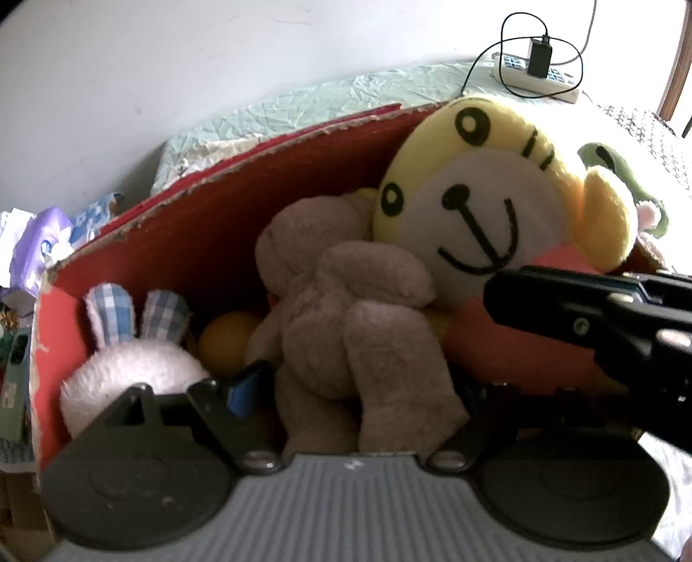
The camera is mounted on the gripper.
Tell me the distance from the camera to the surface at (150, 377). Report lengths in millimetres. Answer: 108 millimetres
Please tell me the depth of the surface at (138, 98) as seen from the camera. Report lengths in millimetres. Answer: 358 millimetres
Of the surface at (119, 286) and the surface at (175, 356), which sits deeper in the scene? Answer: the surface at (119, 286)
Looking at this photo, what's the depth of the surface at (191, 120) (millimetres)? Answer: 435 millimetres
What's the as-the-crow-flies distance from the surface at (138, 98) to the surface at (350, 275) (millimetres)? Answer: 512 millimetres
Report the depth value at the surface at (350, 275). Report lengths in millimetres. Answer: 124 millimetres
